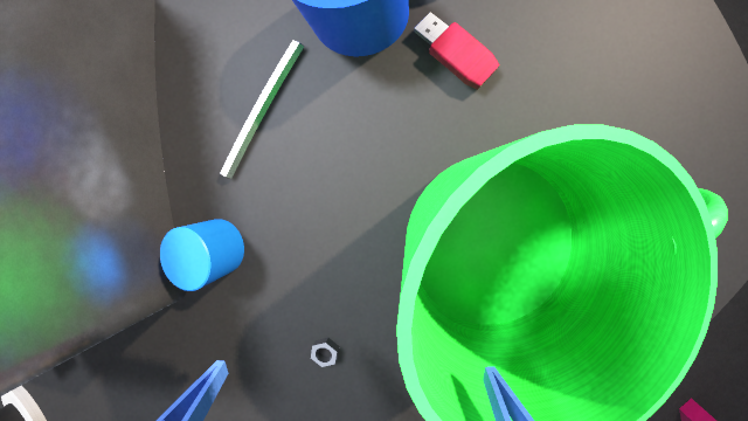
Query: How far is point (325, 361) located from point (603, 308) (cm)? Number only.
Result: 13.1
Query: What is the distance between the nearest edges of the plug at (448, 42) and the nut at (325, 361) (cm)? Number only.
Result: 14.1
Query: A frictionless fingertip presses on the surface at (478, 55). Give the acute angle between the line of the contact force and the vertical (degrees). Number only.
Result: 0
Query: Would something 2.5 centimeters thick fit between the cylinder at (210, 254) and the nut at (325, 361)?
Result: Yep
